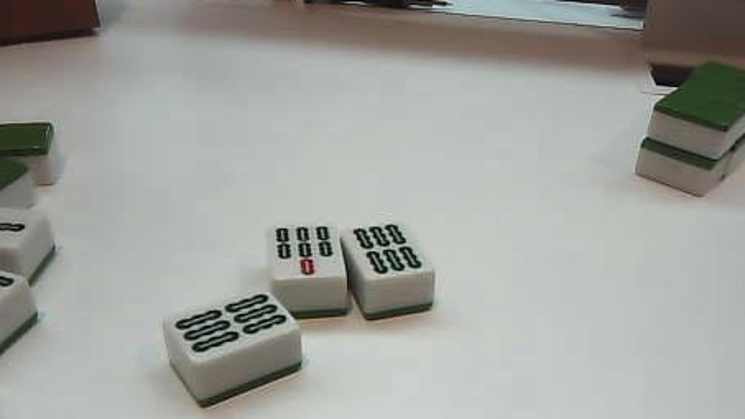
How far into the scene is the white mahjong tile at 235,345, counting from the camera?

About 27.9 centimeters

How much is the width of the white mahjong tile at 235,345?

About 4.8 centimeters

